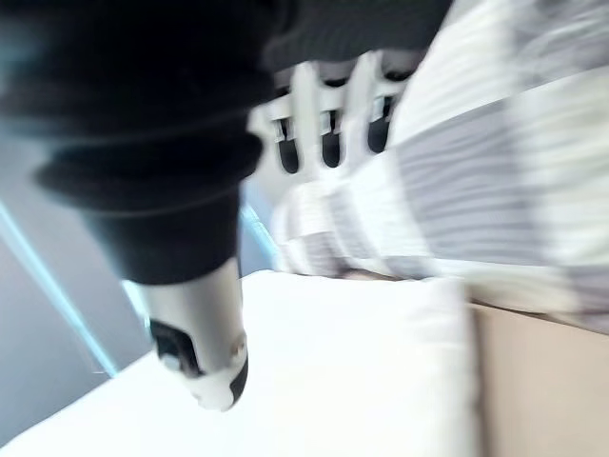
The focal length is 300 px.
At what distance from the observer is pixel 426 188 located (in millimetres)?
356

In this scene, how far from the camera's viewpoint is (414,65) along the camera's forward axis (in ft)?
0.35

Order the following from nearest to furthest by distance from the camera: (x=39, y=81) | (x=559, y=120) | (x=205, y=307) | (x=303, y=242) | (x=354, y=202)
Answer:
(x=39, y=81), (x=205, y=307), (x=559, y=120), (x=354, y=202), (x=303, y=242)

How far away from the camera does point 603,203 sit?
0.23 meters

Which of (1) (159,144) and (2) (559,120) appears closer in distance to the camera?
(1) (159,144)

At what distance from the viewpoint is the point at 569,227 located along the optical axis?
0.25 metres

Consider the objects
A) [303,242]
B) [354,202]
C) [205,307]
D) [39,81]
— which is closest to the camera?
[39,81]

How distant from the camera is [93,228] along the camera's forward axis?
54mm

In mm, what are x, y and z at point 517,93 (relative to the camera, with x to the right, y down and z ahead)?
(191, -126, 253)

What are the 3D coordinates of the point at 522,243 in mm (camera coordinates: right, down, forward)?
(221, 0, 286)

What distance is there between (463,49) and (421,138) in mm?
90

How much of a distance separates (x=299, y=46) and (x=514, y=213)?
303 mm

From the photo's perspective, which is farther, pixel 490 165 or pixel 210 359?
pixel 490 165

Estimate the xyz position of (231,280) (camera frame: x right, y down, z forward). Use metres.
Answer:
(-0.013, 0.008, 0.068)

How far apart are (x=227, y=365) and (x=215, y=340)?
1.1cm

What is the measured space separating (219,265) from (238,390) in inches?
1.82

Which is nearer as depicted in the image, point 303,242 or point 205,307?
point 205,307

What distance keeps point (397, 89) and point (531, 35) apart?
20.1 centimetres

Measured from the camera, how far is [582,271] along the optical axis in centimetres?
24.9

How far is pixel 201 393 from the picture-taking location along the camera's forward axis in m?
0.08

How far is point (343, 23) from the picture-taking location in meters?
0.07

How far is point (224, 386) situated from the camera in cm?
8.2

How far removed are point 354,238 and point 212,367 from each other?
52.8 centimetres
